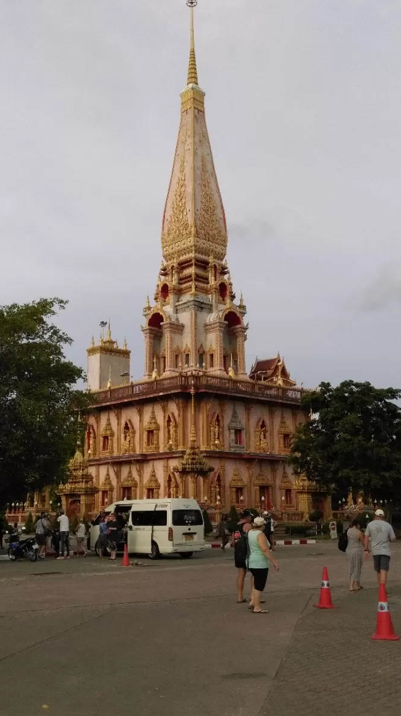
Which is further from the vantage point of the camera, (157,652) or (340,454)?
(340,454)

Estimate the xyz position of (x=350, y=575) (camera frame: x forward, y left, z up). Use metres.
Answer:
(15.85, -3.24, -4.68)

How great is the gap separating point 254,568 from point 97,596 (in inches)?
146

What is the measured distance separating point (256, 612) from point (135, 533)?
1509cm

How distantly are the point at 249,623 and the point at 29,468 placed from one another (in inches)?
608

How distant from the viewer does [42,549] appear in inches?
1057

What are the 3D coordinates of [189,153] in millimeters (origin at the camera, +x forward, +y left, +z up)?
(56721, 872, 15960)

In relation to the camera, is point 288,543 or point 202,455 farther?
point 202,455

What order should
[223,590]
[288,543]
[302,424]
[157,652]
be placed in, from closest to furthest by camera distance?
1. [157,652]
2. [223,590]
3. [288,543]
4. [302,424]

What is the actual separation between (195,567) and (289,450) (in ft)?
100

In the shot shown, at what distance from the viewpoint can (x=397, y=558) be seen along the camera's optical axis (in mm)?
26793

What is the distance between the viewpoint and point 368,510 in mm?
53769

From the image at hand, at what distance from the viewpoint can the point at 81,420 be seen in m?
31.5

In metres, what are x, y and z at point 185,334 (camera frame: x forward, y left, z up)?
(54.10, 1.10, 1.72)

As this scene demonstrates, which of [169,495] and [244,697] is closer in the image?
[244,697]

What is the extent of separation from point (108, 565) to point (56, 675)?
1563 centimetres

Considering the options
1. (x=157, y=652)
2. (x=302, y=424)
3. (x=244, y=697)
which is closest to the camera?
(x=244, y=697)

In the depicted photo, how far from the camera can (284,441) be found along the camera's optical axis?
5252cm

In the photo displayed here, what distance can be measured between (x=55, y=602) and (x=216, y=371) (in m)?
38.2

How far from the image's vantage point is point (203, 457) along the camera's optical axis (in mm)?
44307

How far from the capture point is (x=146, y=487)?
49.0m

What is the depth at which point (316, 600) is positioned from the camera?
46.5 ft

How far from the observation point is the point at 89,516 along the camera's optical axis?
164 feet
